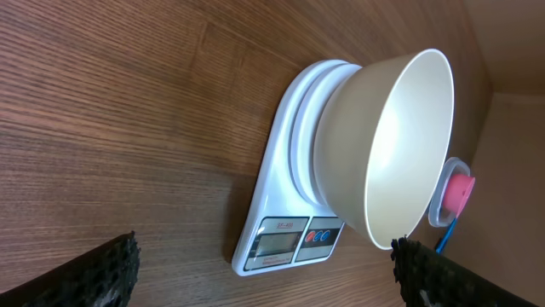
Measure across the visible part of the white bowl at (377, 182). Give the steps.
Actual span ≈ 12.9 cm
Opposite edges: (353, 227), (410, 56)
Apparent span = sqrt((410 - 353)^2 + (227 - 56)^2) = 180 px
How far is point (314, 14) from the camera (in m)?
0.258
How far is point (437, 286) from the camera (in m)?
0.077
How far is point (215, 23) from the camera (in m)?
0.195
